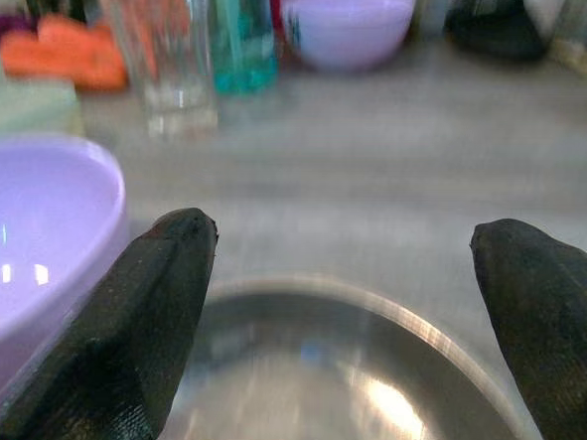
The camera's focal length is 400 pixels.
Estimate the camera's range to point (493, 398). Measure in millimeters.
Looks like 118 millimeters.
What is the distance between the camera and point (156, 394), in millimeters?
That's 69 millimeters.
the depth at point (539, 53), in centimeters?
39.6 centimeters, roughly.
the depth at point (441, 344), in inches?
It's 5.2 inches away.
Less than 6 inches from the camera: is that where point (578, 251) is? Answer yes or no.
Yes.
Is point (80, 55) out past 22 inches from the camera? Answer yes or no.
No.
